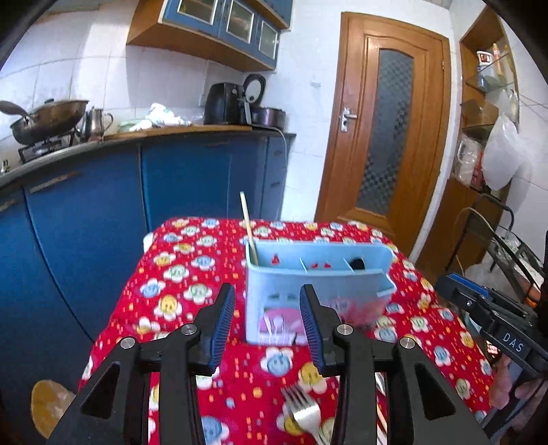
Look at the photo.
Operator: how far away is the fork at <303, 411> from the camera in this shot
Give it in mm. Tell me briefly.
Robot: The scene depth at the fork at <303, 411> is 146 millimetres.
Operator: how far away is the light blue utensil holder at <279, 286> from the camera in this shot
Give it in mm. Use a full sentence.
Robot: The scene depth at the light blue utensil holder at <279, 286> is 196 millimetres.
Operator: how far away is the black spoon at <359, 264> from the camera in this shot
Give it in mm. Use a full sentence.
Robot: The scene depth at the black spoon at <359, 264> is 260 millimetres.
Operator: how far away is the point at <375, 356> from the camera in this shot
Give it in mm. Tell me briefly.
Robot: The scene depth at the point at <375, 356> is 64 millimetres.
Operator: how far away is the point at <344, 211> from the camera in this shot
Give it in mm. Tell me briefly.
Robot: The scene depth at the point at <344, 211> is 1541 millimetres.
Operator: how far away is the wooden door at <387, 130> from the camera in this shot
Give it in mm. Use a full sentence.
Robot: The scene depth at the wooden door at <387, 130> is 1163 millimetres.
